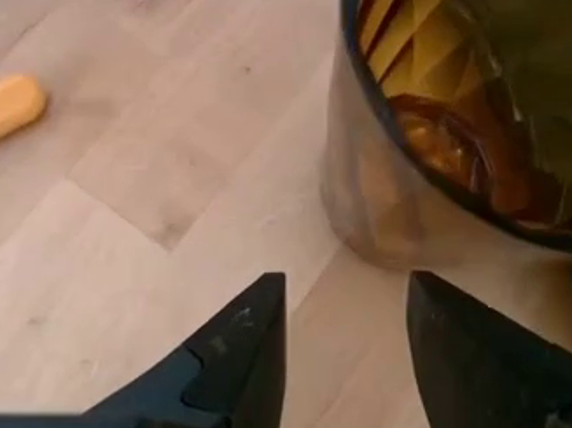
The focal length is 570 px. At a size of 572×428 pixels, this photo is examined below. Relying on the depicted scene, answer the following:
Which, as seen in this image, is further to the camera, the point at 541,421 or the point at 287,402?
the point at 287,402

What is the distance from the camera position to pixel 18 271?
200 millimetres

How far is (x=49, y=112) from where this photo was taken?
21.4 cm

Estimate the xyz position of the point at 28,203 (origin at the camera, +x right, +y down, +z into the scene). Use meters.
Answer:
(-0.093, -0.004, 0.206)

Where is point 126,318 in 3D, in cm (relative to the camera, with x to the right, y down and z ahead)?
(-5.6, 3.7, 20.0)

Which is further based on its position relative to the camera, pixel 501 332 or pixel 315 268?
pixel 315 268

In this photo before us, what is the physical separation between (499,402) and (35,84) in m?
0.197

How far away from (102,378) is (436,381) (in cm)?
14.0

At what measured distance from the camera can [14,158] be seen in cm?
20.9

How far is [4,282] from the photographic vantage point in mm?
199

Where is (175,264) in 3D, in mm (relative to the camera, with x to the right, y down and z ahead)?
(-40, 18, 206)

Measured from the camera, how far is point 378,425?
201 mm

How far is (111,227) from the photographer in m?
0.207

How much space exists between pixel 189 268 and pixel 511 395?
0.505 ft

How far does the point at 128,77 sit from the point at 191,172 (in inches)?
1.79

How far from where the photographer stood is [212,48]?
0.227m

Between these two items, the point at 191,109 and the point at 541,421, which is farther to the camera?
the point at 191,109

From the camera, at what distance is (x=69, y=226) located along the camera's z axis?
0.205 m

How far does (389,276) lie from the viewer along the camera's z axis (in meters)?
0.213

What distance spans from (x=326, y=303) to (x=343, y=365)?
2.3 centimetres

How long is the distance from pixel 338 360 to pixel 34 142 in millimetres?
138
